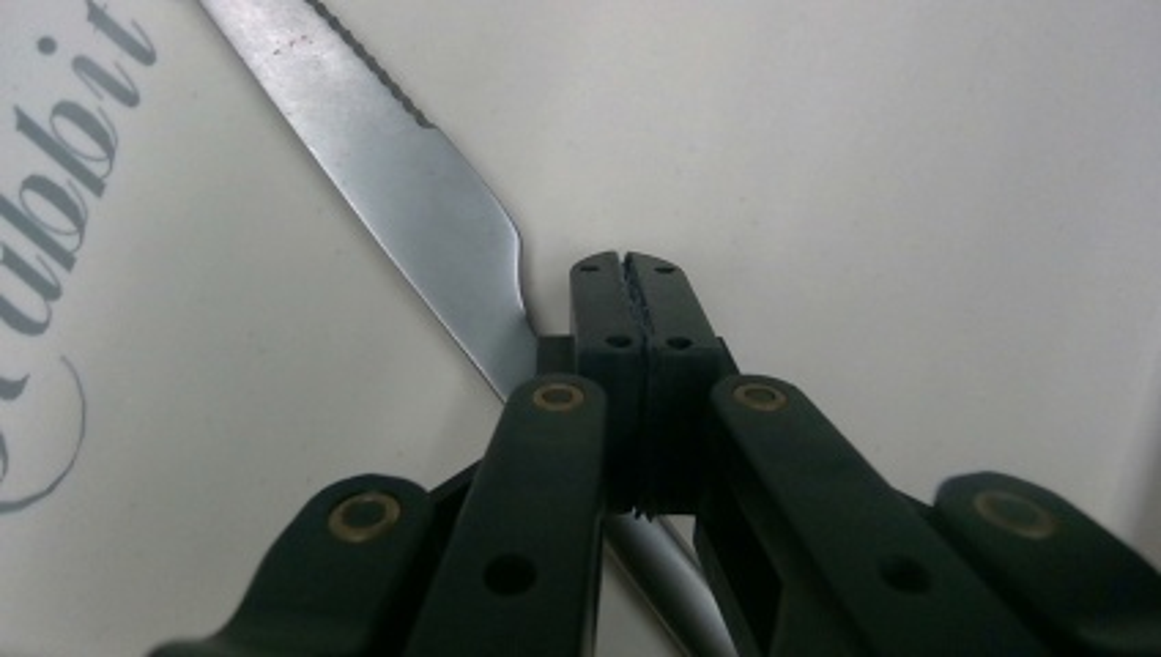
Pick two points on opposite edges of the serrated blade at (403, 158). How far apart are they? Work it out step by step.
True span ≈ 2.1 cm
Edges: (348, 203), (438, 131)
Span in pixels = √((438 − 348)² + (203 − 131)²) = 115 px
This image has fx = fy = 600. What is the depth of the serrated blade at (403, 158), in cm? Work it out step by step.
Distance from the camera = focal length × true span / span in pixels = 600 × 2.1 / 115 = 11.0 cm
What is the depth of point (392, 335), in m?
0.11
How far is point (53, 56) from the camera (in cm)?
10.0
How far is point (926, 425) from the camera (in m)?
0.12
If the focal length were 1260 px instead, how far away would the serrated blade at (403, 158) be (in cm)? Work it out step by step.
Distance from the camera = focal length × true span / span in pixels = 1260 × 2.1 / 115 = 23.0 cm
